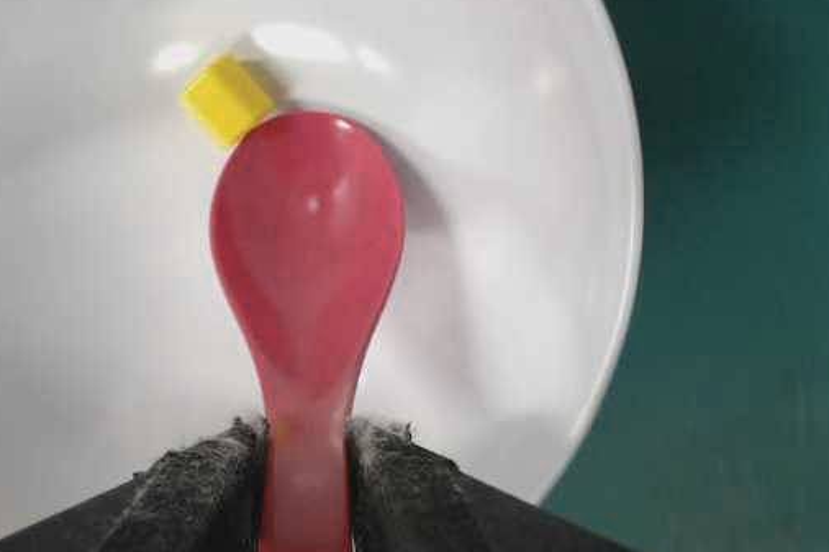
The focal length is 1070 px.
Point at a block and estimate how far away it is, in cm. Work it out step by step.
Location: (228, 99)
Opposite edges: (201, 72), (250, 127)
Size in pixels = √((250 - 201)² + (127 - 72)²) = 74 px
True size ≈ 1.5 cm
Depth = focal length · true size / size in pixels = 1070 · 1.5 / 74 = 21.7 cm
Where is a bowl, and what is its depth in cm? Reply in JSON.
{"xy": [4, 284], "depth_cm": 22.3}
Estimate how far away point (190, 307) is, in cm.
23.2
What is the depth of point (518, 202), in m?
0.195
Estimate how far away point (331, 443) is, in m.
0.167
